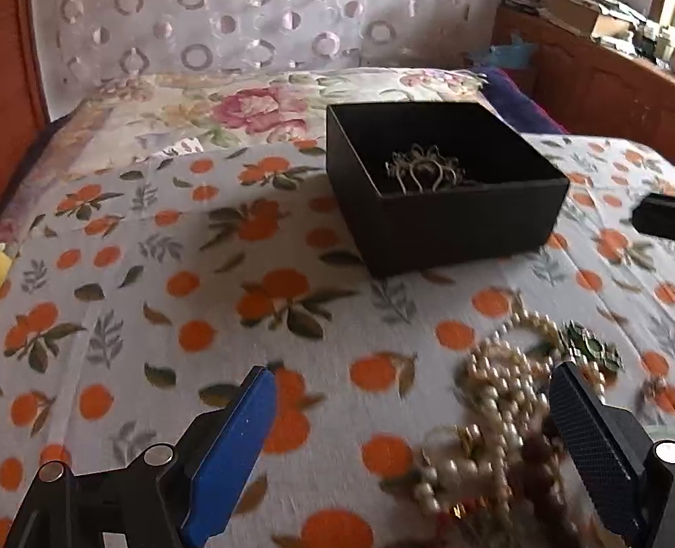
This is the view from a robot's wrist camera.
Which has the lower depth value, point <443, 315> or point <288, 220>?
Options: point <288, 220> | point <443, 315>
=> point <443, 315>
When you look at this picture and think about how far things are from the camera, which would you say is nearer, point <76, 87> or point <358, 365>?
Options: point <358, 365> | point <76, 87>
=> point <358, 365>
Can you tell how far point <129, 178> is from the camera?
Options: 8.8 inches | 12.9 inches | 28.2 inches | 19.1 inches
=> 12.9 inches
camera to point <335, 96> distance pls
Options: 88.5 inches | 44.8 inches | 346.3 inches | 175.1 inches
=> 44.8 inches
